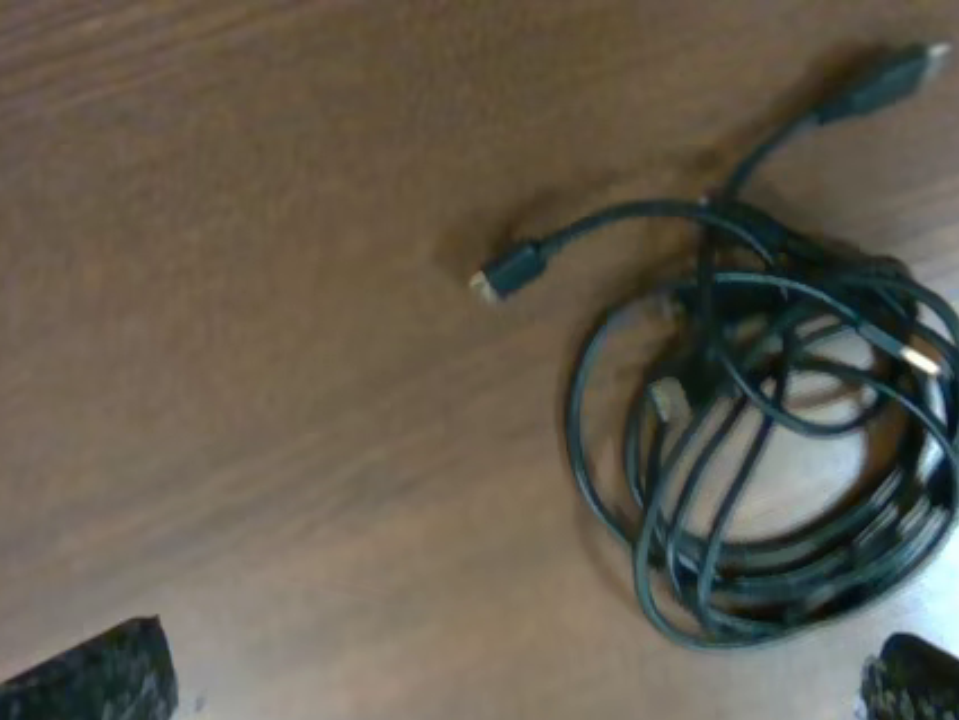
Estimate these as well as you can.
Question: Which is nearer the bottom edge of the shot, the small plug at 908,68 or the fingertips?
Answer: the fingertips

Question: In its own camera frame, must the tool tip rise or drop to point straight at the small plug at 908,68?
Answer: up

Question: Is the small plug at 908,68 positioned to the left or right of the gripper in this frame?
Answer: right

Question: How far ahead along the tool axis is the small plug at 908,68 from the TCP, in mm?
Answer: 228

